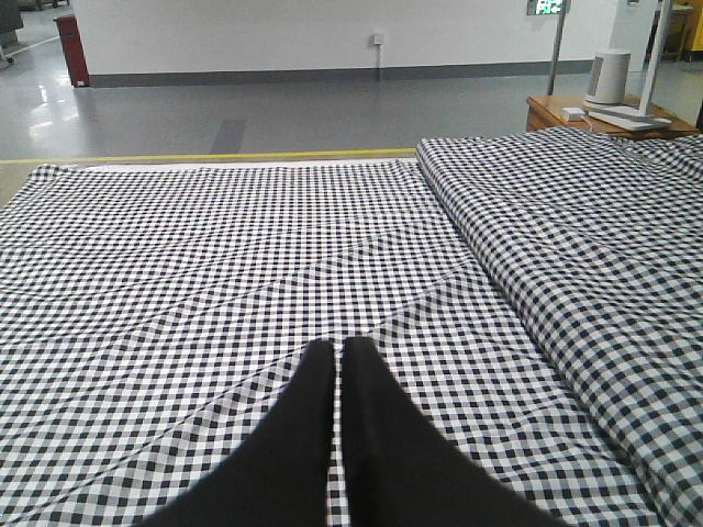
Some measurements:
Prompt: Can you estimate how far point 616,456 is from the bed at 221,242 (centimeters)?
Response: Roughly 78.2 centimeters.

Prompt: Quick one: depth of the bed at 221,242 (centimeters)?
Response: The bed at 221,242 sits about 111.7 centimeters away.

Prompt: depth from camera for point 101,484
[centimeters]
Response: It's roughly 60.2 centimeters from the lens.

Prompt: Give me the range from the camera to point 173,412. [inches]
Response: Estimated at 27.7 inches.

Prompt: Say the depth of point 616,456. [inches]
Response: Around 24.4 inches.

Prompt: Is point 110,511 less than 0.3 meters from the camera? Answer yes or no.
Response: no

